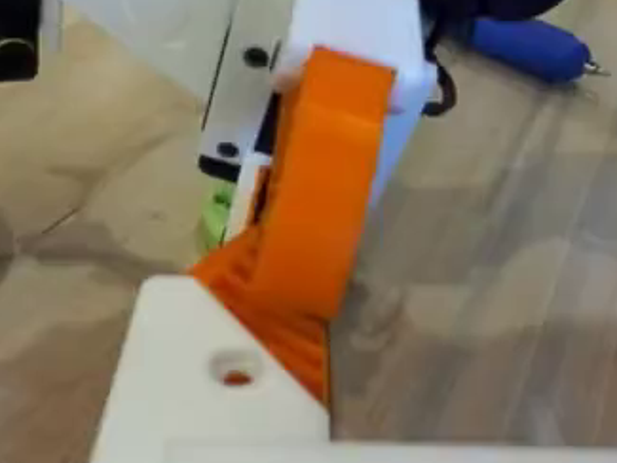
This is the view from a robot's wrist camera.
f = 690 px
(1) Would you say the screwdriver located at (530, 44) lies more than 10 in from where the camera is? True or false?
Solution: True.
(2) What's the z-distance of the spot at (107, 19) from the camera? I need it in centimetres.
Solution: 25.9
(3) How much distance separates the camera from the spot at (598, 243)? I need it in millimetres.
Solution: 450
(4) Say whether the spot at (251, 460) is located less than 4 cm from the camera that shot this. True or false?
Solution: False.
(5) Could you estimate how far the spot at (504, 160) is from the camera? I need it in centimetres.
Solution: 51.6
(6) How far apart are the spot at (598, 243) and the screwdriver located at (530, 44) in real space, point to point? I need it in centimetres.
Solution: 23.3
